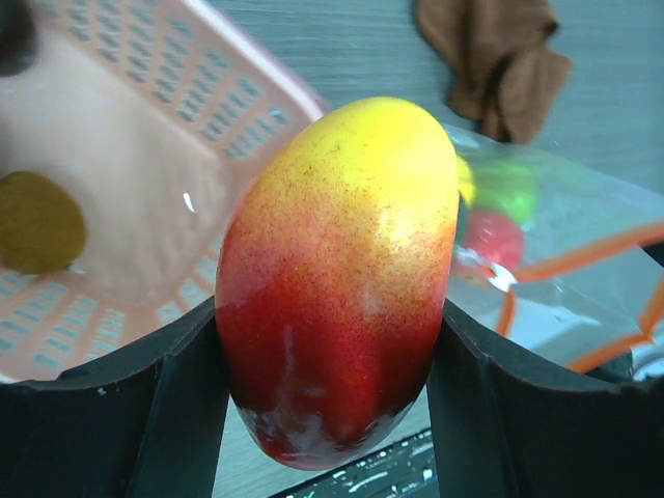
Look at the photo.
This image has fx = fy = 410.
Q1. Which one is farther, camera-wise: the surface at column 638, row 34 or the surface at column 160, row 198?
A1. Farther: the surface at column 638, row 34

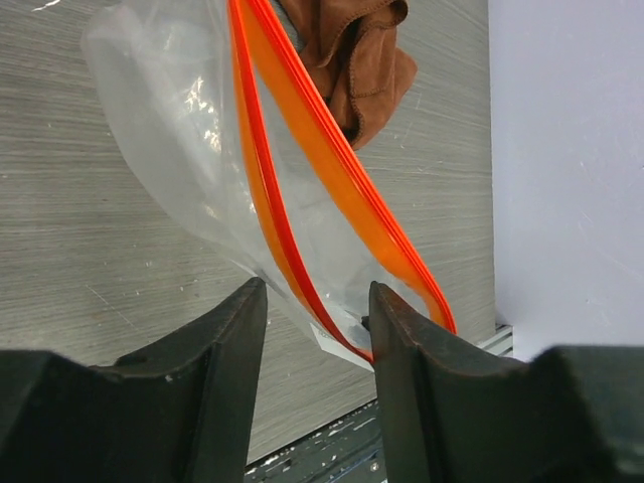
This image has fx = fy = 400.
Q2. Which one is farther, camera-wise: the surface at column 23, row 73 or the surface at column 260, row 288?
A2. Farther: the surface at column 23, row 73

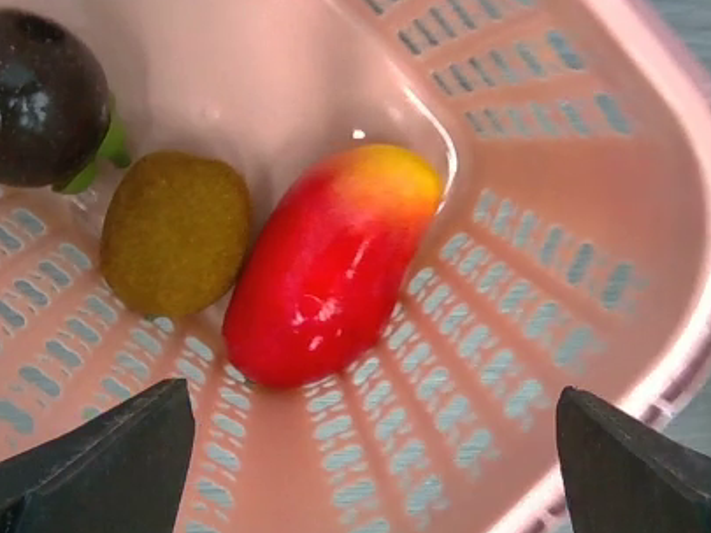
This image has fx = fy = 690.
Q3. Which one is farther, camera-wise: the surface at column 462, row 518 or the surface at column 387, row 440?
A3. Farther: the surface at column 387, row 440

